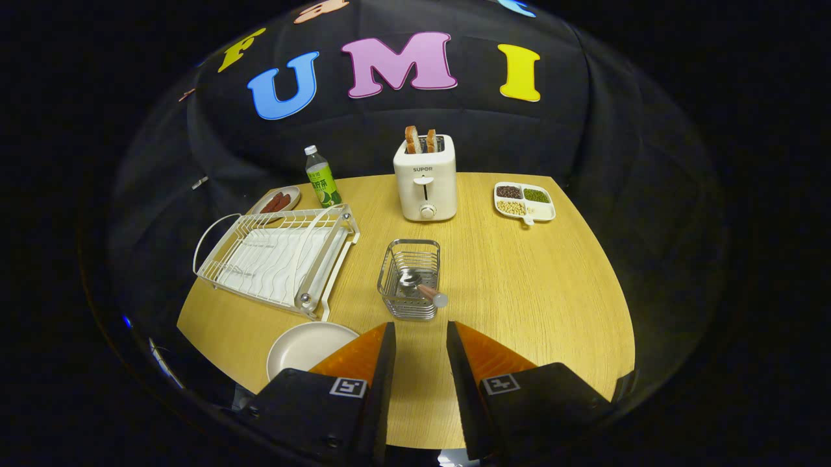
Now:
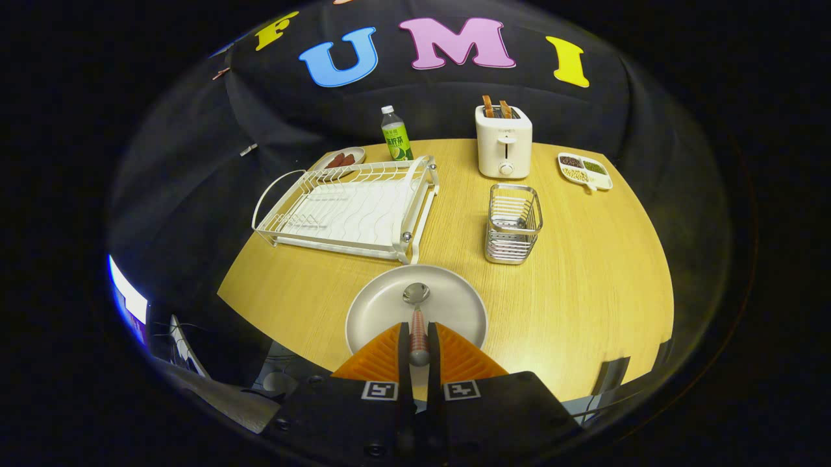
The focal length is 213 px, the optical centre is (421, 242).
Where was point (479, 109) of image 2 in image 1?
[404, 143]
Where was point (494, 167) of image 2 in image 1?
[415, 210]
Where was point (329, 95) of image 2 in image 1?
[268, 128]
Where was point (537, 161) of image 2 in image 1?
[470, 196]
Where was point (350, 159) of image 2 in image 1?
[286, 200]
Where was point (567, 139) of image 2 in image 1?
[511, 165]
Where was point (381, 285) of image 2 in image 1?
[294, 338]
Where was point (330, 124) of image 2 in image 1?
[273, 159]
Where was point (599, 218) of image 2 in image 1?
[536, 257]
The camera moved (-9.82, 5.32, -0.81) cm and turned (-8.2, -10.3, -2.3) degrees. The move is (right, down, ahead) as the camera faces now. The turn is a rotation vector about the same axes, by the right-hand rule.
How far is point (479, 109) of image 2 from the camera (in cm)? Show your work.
In image 1: (404, 143)
Lens distortion: too large to triangulate
Depth by eye ~ 43.6 cm
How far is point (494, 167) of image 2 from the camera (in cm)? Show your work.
In image 1: (415, 210)
Lens distortion: too large to triangulate
Depth by eye ~ 44.1 cm
